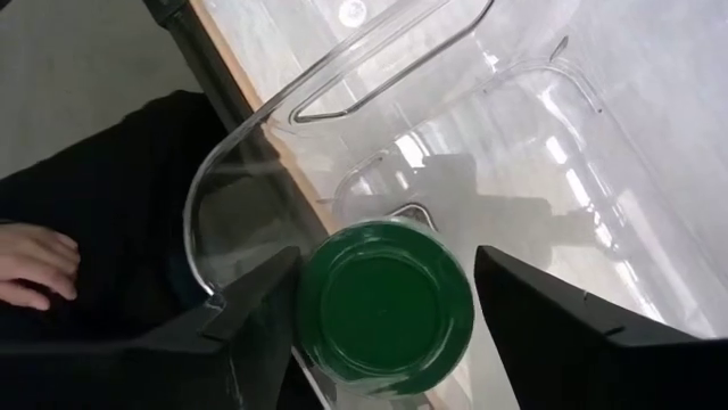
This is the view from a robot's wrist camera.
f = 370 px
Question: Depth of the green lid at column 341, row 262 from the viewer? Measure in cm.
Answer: 8.9

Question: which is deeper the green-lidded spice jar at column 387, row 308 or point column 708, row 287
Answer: point column 708, row 287

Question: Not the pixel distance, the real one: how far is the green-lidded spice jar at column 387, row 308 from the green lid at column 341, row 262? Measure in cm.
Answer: 1.5

